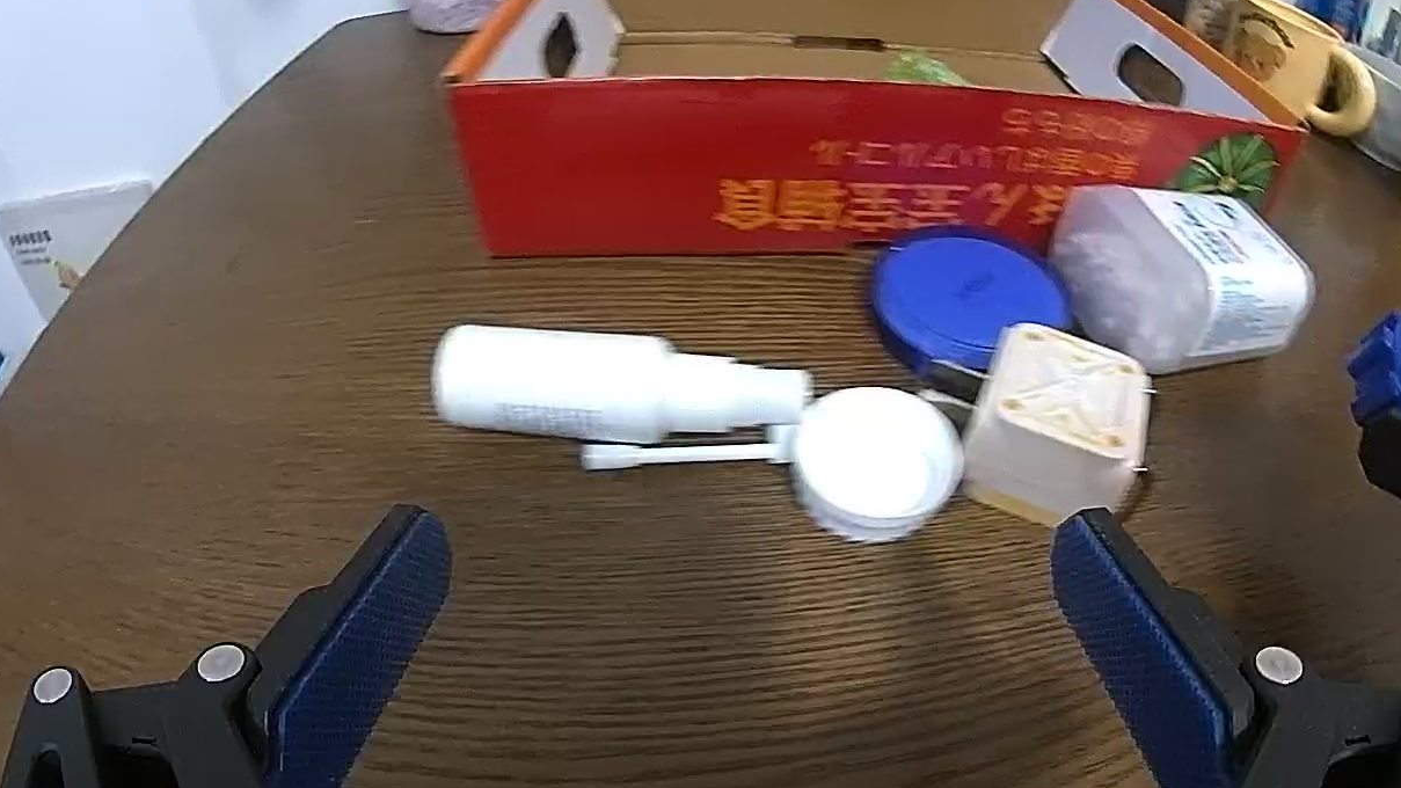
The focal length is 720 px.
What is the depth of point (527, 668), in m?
0.138
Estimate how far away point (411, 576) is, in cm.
9.0
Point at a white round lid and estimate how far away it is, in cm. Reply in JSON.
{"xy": [875, 457], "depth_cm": 16.8}
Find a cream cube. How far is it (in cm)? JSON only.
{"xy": [1059, 432], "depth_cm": 15.3}
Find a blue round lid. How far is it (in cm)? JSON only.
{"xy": [970, 298], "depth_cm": 21.7}
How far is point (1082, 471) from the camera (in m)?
0.153
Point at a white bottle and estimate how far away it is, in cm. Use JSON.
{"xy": [566, 382], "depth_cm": 17.4}
